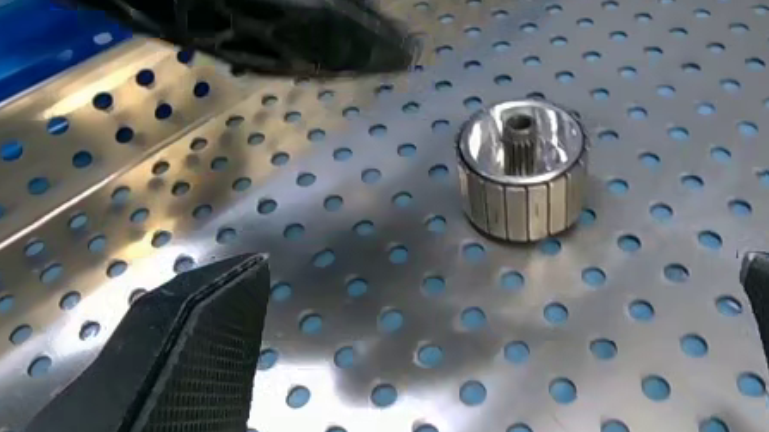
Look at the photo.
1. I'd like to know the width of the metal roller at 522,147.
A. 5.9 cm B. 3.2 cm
B
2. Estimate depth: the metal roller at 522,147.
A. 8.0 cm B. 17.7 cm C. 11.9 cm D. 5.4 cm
B
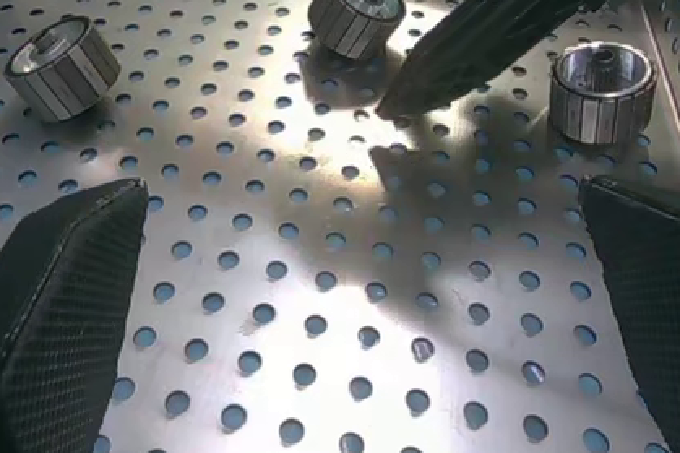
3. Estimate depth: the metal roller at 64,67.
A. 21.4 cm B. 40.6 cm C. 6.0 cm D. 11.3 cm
A
